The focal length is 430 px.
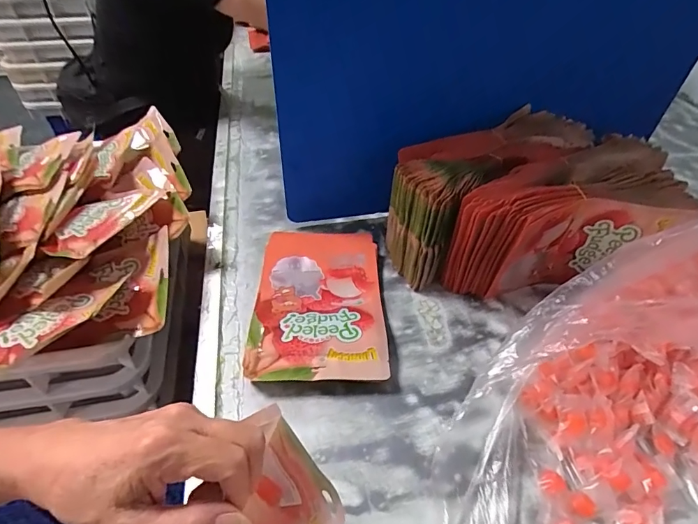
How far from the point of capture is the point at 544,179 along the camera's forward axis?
1.738 ft

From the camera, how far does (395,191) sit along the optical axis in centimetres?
56.5

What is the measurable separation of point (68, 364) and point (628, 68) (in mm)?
798

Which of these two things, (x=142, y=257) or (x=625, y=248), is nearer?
(x=625, y=248)

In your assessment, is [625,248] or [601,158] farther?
[601,158]

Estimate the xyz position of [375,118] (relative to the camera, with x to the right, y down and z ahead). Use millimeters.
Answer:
(34, -182, 552)

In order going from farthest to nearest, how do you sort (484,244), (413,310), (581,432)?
(413,310) → (484,244) → (581,432)

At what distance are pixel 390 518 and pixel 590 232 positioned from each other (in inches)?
15.85

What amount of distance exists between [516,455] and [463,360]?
118 millimetres

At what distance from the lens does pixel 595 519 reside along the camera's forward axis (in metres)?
0.392

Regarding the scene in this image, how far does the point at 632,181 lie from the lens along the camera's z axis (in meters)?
0.514

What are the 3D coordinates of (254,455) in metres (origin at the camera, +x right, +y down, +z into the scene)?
(-0.055, 0.111, 0.250)

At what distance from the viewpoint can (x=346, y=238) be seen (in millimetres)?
655

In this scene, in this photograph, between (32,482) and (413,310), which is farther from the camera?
(413,310)

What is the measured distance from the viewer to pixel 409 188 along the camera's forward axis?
0.528 m

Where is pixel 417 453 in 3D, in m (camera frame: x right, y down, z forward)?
(0.070, 0.195, 0.443)

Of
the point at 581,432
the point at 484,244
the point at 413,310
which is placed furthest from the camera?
the point at 413,310

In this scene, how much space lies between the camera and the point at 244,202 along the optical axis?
29.77 inches

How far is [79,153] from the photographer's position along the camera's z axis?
74.3 cm

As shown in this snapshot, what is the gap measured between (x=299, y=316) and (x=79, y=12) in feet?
4.165

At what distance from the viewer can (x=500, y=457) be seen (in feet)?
1.405

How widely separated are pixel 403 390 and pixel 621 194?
0.339 meters

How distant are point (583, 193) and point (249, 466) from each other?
17.94 inches
